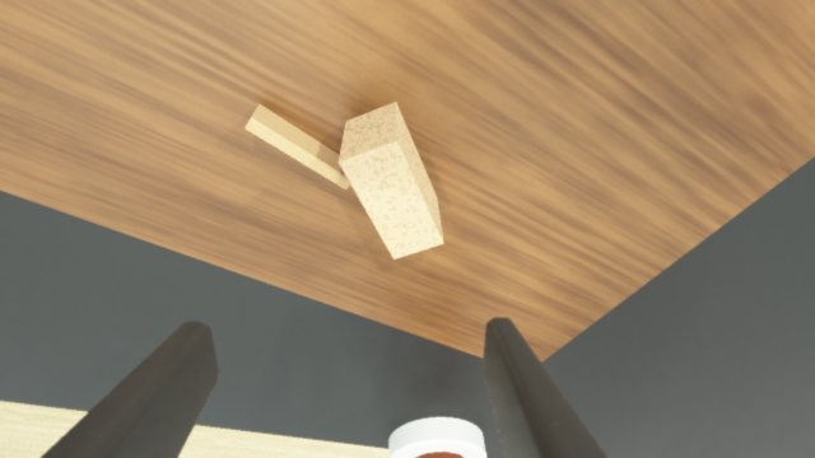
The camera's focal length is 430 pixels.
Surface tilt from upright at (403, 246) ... 90°
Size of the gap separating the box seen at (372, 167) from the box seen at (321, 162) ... 0.6 centimeters
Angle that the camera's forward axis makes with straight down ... 39°
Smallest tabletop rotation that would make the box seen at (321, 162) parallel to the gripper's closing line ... 38°
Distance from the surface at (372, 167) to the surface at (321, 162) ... 3.6 centimeters
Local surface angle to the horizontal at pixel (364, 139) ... 90°
